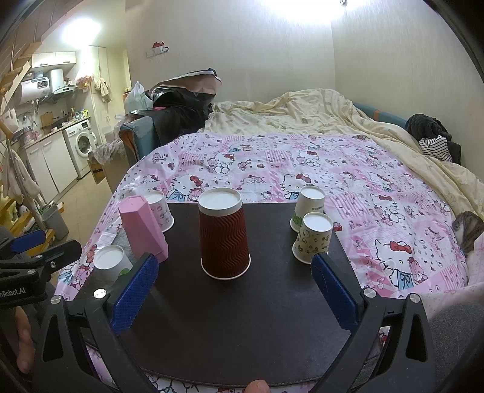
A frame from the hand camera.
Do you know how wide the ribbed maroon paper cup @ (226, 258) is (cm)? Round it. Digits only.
7
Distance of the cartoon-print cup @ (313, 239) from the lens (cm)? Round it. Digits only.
27
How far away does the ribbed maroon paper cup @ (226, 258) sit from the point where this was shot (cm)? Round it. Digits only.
26
